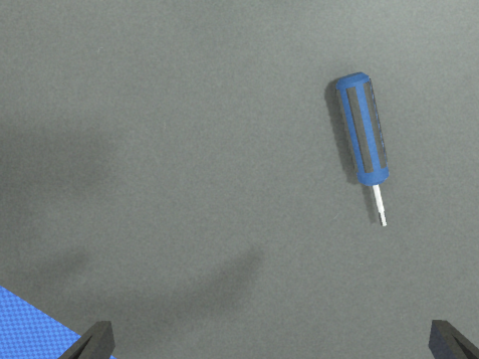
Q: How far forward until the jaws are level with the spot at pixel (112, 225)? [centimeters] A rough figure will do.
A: Roughly 13cm.
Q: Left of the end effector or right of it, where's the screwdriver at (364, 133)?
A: Right.
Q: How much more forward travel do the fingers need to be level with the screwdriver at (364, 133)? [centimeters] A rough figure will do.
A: Roughly 12cm.
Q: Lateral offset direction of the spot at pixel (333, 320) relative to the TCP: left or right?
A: Right.
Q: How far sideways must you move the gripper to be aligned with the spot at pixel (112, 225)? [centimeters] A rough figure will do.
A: Left by 10cm.
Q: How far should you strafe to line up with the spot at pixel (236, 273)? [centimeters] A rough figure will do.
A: Left by 2cm.
